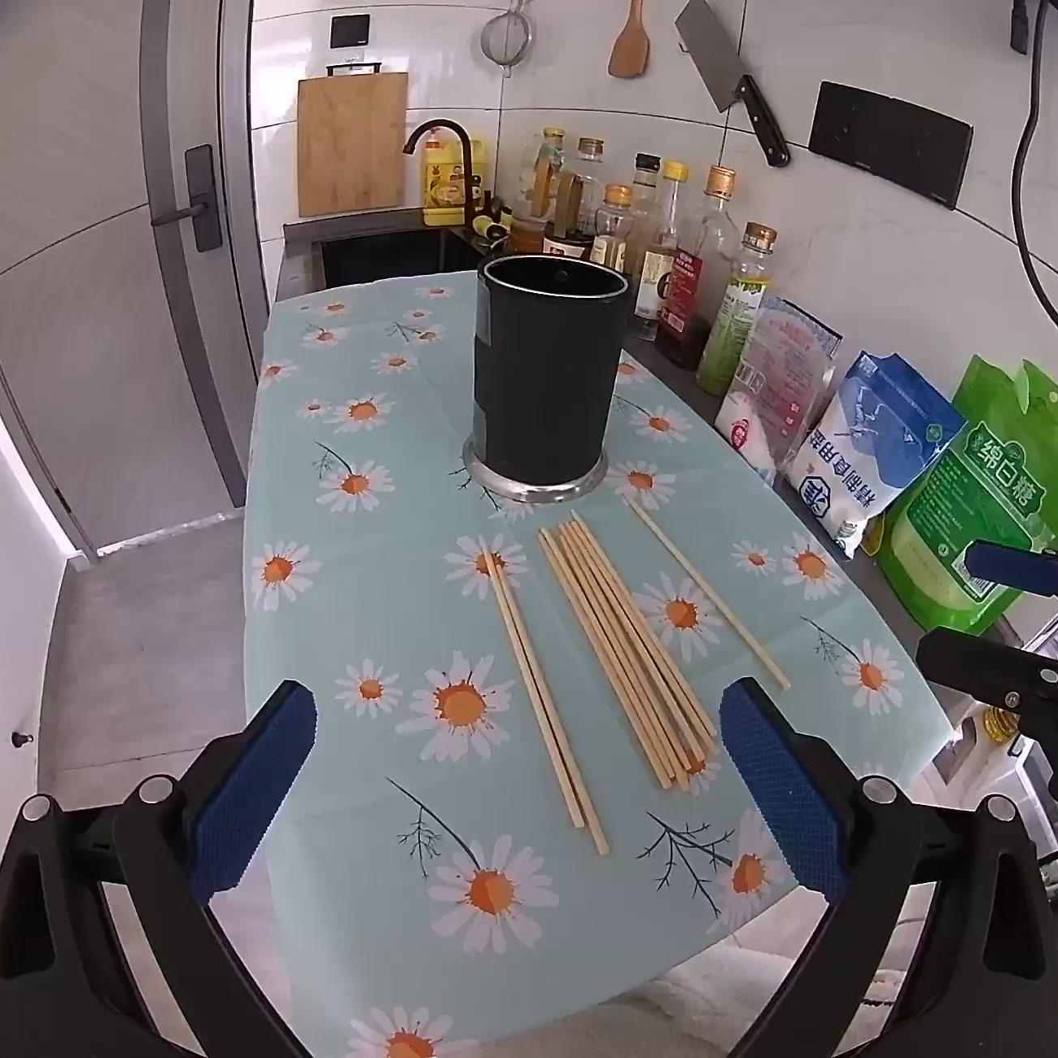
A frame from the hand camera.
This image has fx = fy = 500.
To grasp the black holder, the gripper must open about 9.9 cm.
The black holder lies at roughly 31.5 cm from the camera.
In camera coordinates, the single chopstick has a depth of 33.4 cm.
